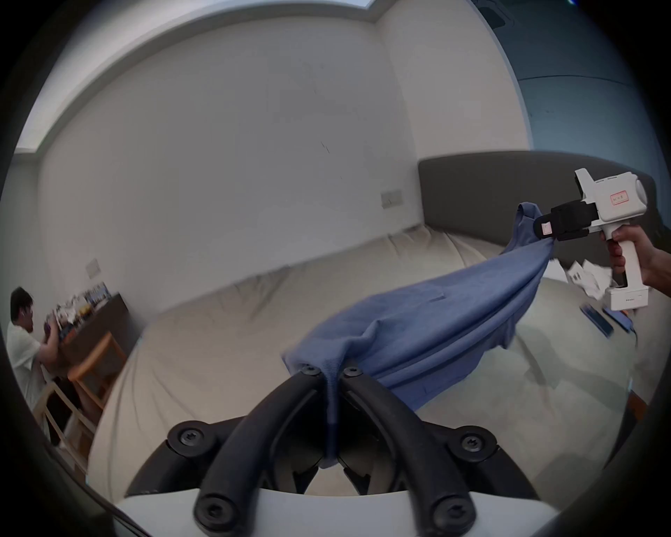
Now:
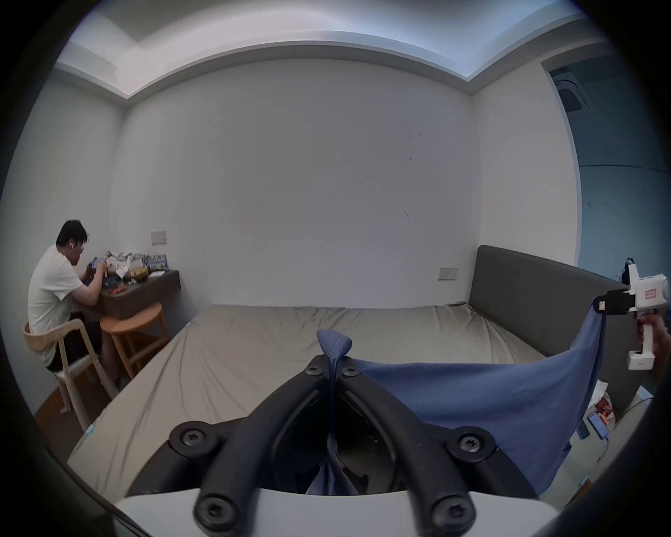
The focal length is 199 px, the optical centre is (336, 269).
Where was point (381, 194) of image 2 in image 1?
[290, 133]
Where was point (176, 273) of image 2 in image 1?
[118, 296]
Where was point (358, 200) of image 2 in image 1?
[267, 146]
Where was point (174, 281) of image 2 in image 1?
[118, 306]
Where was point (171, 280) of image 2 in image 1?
[115, 305]
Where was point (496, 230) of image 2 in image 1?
[432, 140]
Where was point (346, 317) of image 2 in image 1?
[291, 274]
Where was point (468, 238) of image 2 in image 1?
[402, 157]
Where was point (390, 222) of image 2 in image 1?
[309, 159]
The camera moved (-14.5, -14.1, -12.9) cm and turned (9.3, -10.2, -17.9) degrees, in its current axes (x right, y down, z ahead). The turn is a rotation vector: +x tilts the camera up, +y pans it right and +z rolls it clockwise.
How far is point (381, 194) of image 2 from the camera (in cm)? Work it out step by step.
Match in image 1: (290, 133)
Lens distortion: too large to triangulate
Depth: about 119.1 cm
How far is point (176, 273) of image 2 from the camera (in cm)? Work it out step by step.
Match in image 1: (118, 296)
Lens distortion: too large to triangulate
Depth: about 115.9 cm
